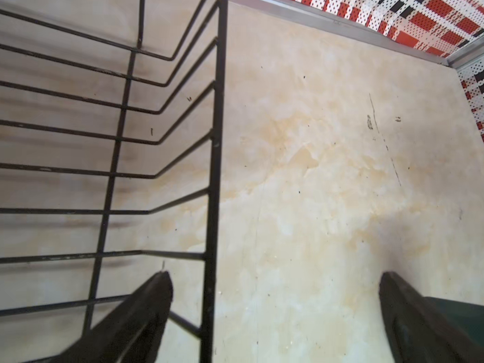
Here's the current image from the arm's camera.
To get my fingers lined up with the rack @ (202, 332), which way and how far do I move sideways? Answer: About 2.7 cm to the left, I think.
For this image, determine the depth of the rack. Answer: Around 8.7 cm.
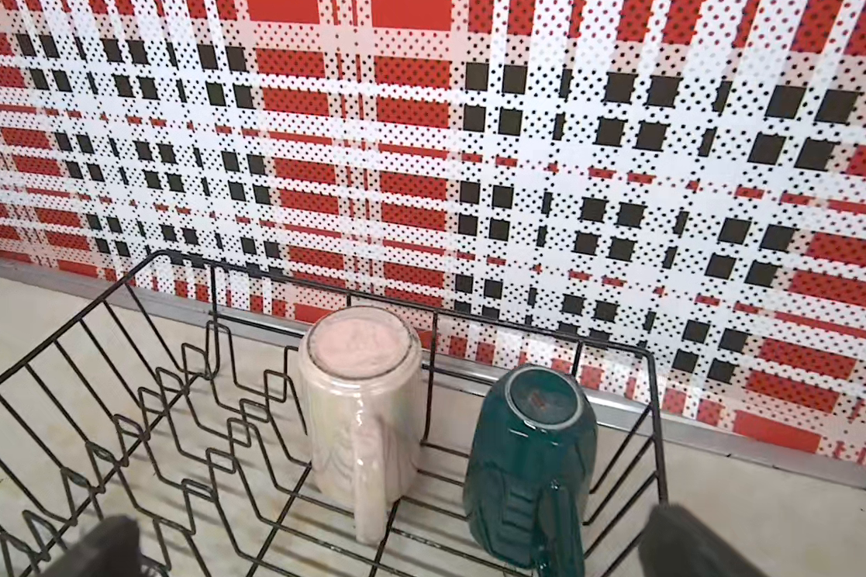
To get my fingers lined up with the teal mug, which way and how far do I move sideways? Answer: About 8.2 cm to the right, I think.
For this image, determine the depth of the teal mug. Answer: Around 30.1 cm.
